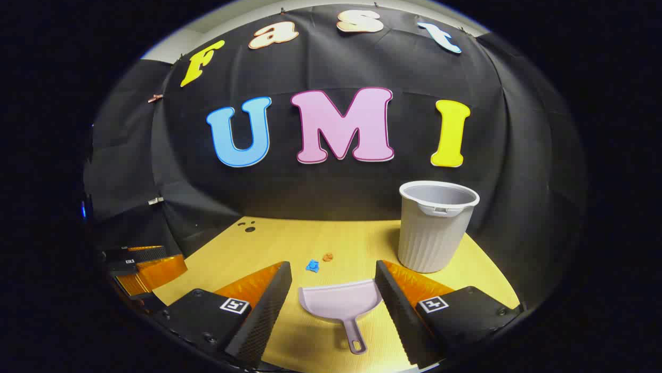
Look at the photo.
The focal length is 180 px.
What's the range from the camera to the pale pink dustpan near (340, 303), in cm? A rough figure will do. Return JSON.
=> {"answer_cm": 32}
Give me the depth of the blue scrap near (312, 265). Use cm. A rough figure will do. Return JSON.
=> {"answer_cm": 46}
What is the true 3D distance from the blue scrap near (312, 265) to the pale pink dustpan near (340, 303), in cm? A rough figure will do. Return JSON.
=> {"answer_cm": 17}
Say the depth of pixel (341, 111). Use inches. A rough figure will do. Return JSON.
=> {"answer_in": 22}
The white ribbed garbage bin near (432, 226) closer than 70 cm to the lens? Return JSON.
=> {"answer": true}
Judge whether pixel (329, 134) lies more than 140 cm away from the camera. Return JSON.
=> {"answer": false}
